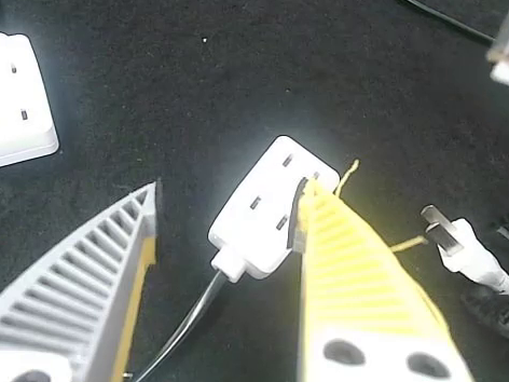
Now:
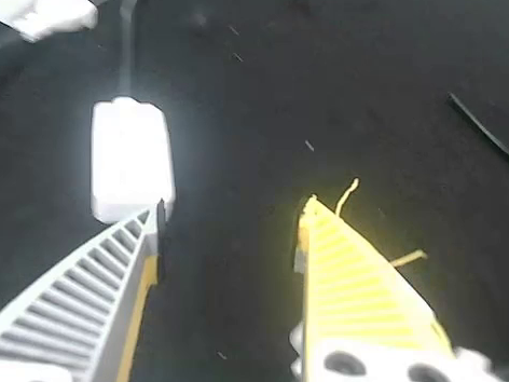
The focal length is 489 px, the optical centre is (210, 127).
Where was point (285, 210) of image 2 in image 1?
[189, 113]
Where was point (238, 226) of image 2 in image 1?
[140, 139]
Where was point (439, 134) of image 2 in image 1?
[342, 0]
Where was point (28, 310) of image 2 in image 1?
on the gripper
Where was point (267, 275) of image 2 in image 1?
[179, 181]
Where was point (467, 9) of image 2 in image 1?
out of view
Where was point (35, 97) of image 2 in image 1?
out of view
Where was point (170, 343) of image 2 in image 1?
hidden
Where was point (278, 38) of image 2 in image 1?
out of view
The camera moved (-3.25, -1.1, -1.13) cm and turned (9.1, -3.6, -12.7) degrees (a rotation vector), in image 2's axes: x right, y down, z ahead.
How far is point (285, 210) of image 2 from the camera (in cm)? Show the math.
Match in image 1: (189, 113)
Lens distortion: small
With the camera's turn undone = (189, 113) rotated by (-9.1, 3.6, 12.7) degrees = (214, 189)
Parallax in x = 214 − 285 = -71 px
Pixels from centre = 214 − 210 = 4 px
Depth = (focal length × move right − pixels from centre × move ahead) ÷ parallax = (489 × (-3.25) − 4 × (-1.13)) ÷ (-71) = (-1589.25 − (-4.52)) ÷ (-71) = -1584.73 ÷ (-71) = 22.3 cm
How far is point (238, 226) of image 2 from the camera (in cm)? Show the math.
Match in image 1: (140, 139)
Lens distortion: small
With the camera's turn undone = (140, 139) rotated by (-9.1, 3.6, 12.7) degrees = (161, 204)
Parallax in x = 161 − 238 = -77 px
Pixels from centre = 161 − 210 = -49 px
Depth = (focal length × move right − pixels from centre × move ahead) ÷ parallax = (489 × (-3.25) − (-49) × (-1.13)) ÷ (-77) = (-1589.25 − 55.37) ÷ (-77) = -1644.62 ÷ (-77) = 21.4 cm
